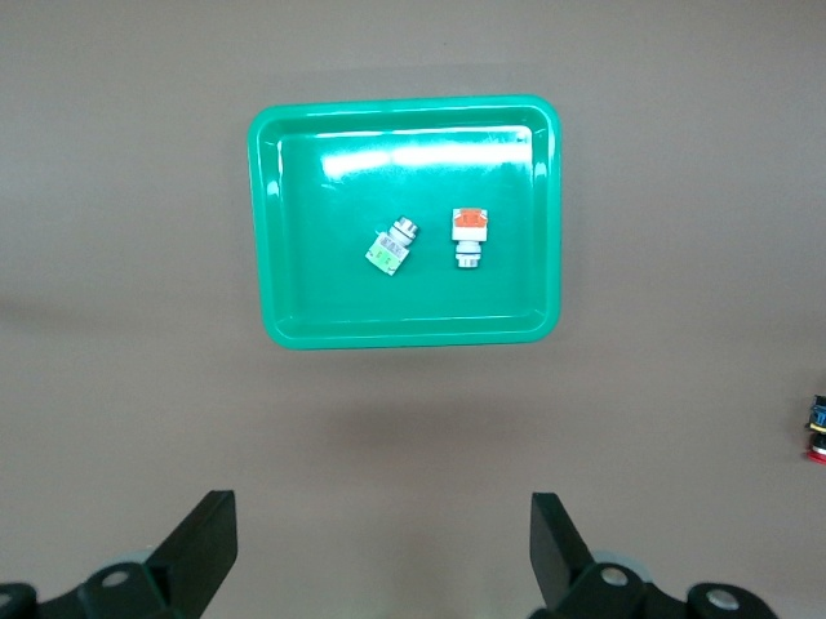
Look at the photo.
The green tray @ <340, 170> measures 0.332 m across.
